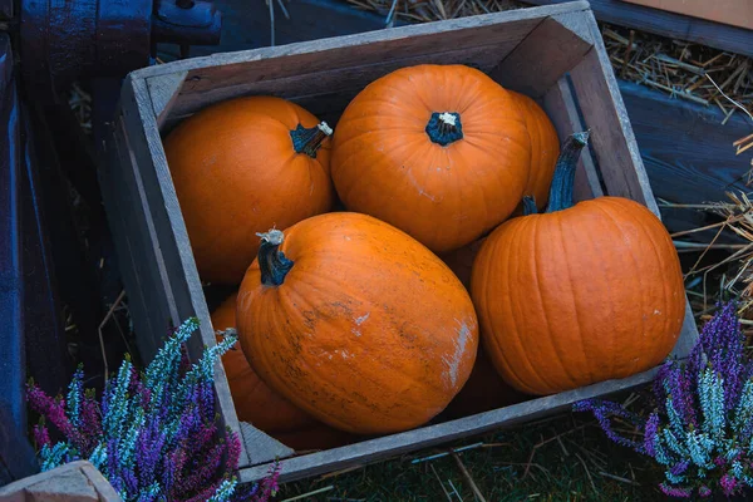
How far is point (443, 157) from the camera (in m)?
1.654
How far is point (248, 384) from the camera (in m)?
1.680
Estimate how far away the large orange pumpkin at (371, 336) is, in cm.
154.4
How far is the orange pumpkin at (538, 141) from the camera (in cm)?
177.8
